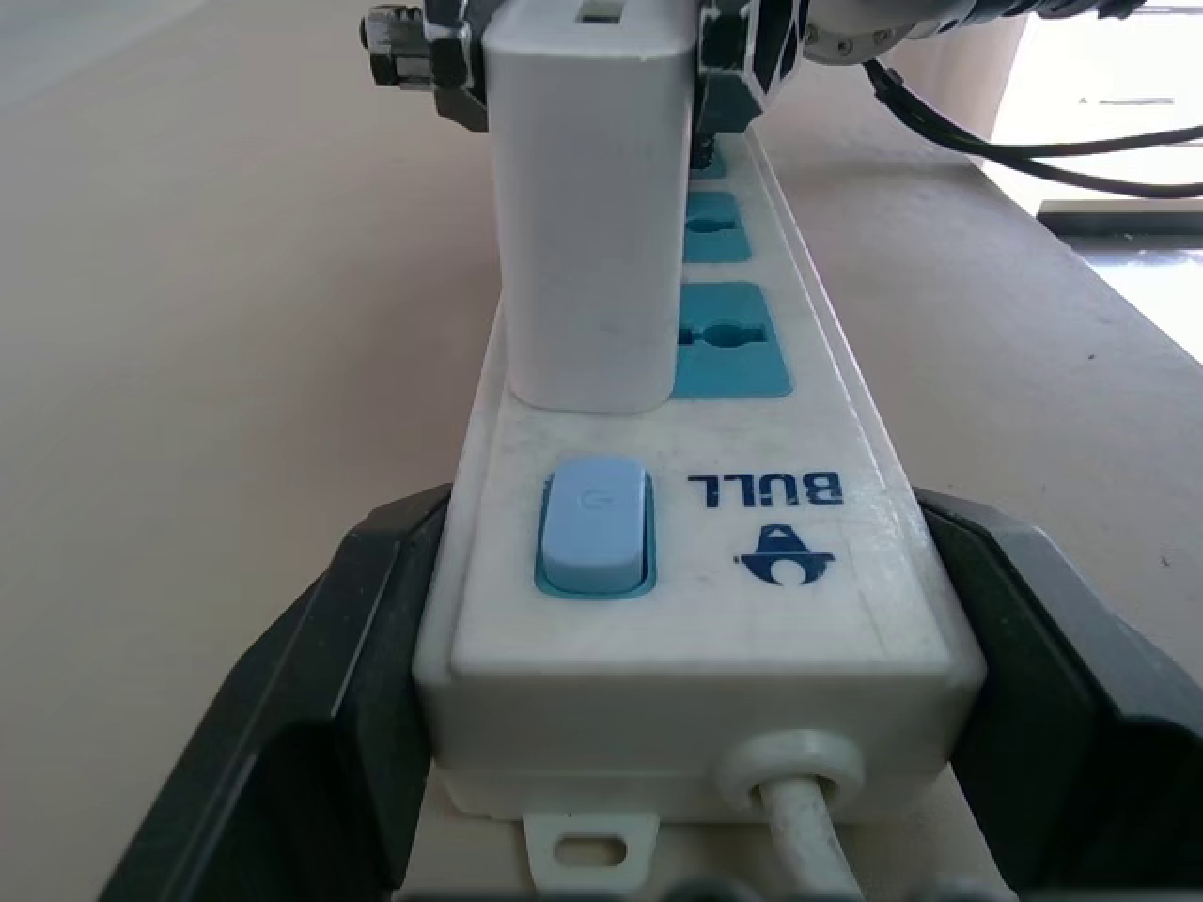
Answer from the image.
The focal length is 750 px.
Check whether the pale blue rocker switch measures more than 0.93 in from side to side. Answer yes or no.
no

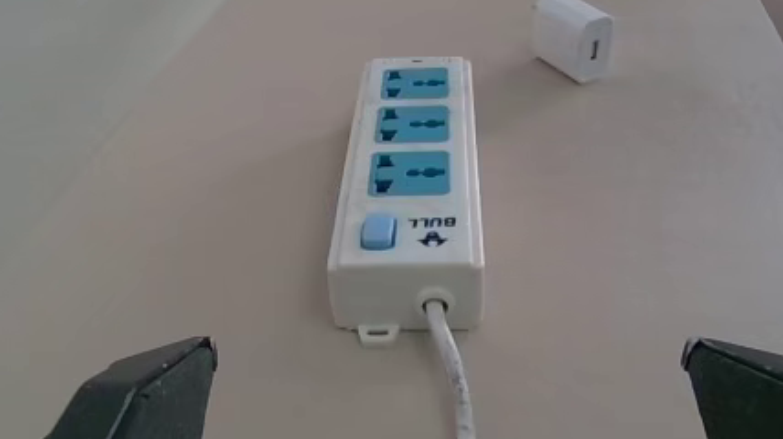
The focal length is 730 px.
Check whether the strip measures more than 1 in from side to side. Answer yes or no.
yes

